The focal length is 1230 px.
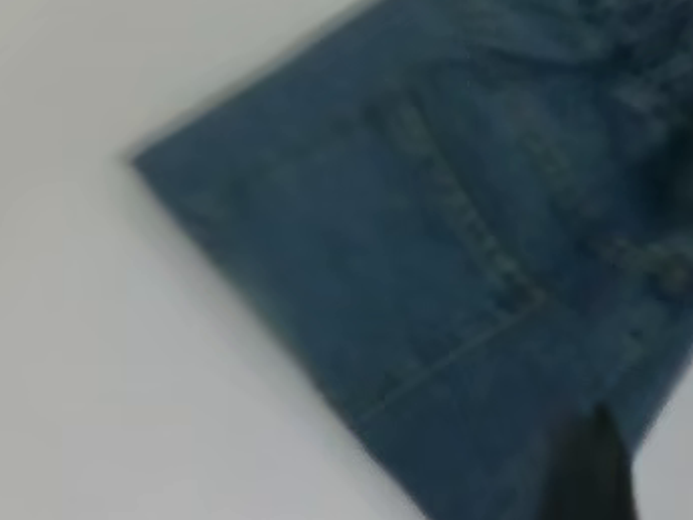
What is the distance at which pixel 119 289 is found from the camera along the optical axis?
1.792 ft

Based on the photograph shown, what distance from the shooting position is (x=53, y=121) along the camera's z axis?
573 mm

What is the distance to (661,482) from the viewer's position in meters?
0.50

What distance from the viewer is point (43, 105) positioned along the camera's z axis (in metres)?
0.58

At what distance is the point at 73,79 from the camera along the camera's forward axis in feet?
1.90

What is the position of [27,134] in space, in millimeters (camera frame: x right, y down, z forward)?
(-143, -57, 572)

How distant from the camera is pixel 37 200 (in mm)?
562

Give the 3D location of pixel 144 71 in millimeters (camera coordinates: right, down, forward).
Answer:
(-92, -87, 576)

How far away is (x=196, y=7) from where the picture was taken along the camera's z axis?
0.58m

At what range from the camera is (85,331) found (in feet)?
1.78

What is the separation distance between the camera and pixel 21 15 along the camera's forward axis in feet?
1.94

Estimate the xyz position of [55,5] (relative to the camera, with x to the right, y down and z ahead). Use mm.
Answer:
(-135, -119, 590)
